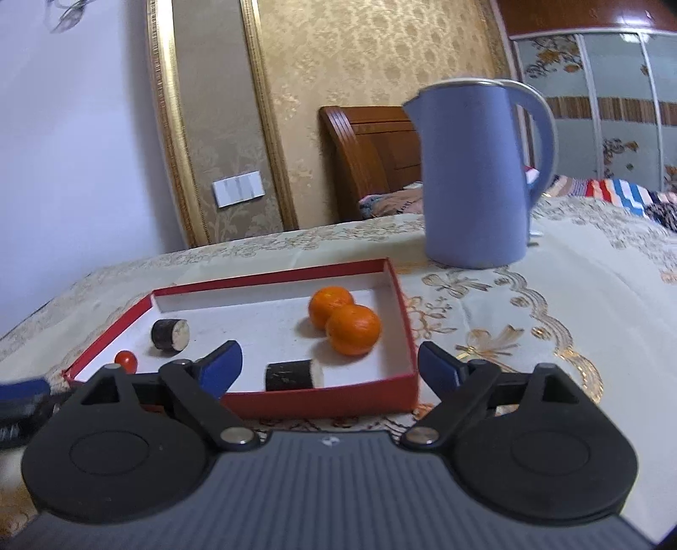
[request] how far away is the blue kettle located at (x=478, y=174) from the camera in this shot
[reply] The blue kettle located at (x=478, y=174) sits about 32.6 cm away.
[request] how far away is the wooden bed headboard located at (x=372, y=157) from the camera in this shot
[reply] The wooden bed headboard located at (x=372, y=157) sits about 126.7 cm away.
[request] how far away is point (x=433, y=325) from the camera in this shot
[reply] Point (x=433, y=325) sits about 27.0 cm away.
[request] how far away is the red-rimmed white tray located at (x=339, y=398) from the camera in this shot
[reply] The red-rimmed white tray located at (x=339, y=398) sits about 17.8 cm away.
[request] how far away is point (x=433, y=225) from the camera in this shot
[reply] Point (x=433, y=225) sits about 39.1 cm away.
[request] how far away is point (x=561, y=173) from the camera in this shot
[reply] Point (x=561, y=173) sits about 259.0 cm away.
